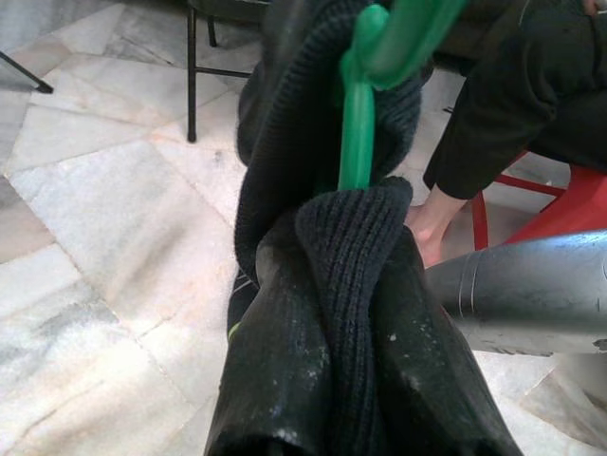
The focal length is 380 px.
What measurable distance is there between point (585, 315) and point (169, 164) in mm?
924

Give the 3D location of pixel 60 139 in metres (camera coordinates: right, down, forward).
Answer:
(-0.610, -0.232, 0.949)

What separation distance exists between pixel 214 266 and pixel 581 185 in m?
0.736

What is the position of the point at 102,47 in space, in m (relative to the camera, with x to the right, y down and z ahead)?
(-0.599, -0.553, 1.130)

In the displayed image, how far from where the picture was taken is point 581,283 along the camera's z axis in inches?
9.39

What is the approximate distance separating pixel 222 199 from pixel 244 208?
2.841 ft

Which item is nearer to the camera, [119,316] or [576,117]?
[576,117]

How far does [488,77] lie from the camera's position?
0.581 meters

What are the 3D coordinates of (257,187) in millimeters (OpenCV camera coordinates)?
(-12, -11, 99)

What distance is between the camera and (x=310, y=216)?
0.066 metres

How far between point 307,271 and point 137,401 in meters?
0.779

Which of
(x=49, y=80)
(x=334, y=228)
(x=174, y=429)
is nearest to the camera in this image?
(x=334, y=228)

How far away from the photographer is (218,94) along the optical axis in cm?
112.0

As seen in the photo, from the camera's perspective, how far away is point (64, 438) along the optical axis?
654 millimetres

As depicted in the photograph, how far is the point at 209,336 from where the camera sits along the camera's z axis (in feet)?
2.603

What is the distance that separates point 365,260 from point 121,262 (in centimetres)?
86.4

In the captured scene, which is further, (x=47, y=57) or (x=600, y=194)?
(x=47, y=57)

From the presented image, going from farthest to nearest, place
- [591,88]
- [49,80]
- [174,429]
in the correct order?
[49,80]
[174,429]
[591,88]

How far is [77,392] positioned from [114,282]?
0.710ft

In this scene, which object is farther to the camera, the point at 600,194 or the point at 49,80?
the point at 49,80

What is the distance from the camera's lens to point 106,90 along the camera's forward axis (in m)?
1.051

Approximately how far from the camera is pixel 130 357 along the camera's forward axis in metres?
0.734

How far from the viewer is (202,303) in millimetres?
818
